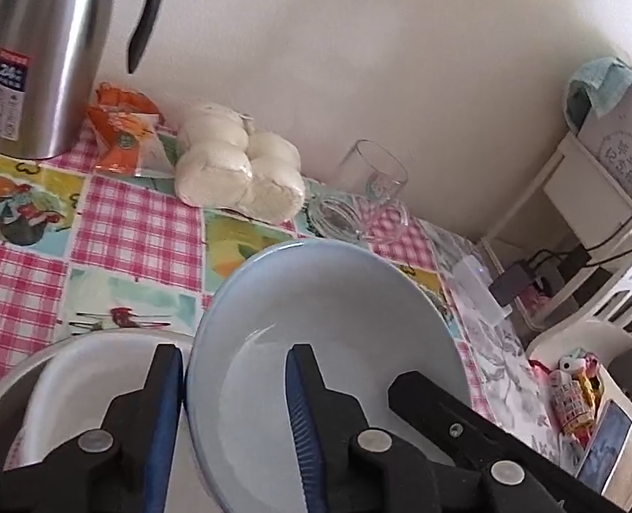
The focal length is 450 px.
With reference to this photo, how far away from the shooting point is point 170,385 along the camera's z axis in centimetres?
9.7

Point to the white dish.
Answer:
[87, 390]

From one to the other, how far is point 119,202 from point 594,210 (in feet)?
2.323

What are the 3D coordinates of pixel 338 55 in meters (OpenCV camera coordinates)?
(0.039, -0.271, 0.565)

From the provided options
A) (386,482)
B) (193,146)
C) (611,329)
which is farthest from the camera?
(611,329)

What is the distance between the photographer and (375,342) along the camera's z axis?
0.588 feet

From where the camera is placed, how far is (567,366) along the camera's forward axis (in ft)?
2.211

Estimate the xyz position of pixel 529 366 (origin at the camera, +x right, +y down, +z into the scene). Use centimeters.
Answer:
(34.7, 17.3, 64.3)

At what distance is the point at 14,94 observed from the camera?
0.328 metres

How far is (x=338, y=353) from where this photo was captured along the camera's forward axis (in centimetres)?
17.9

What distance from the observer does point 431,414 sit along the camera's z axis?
6.23 inches

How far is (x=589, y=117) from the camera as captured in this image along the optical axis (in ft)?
2.107

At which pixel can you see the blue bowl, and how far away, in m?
(361, 323), 0.178 m

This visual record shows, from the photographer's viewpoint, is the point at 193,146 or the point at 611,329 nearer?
the point at 193,146

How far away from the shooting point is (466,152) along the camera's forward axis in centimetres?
72.8

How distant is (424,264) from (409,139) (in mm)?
200

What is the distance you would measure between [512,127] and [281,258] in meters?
0.702

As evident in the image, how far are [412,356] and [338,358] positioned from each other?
31mm

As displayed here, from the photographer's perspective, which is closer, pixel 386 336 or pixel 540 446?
pixel 386 336
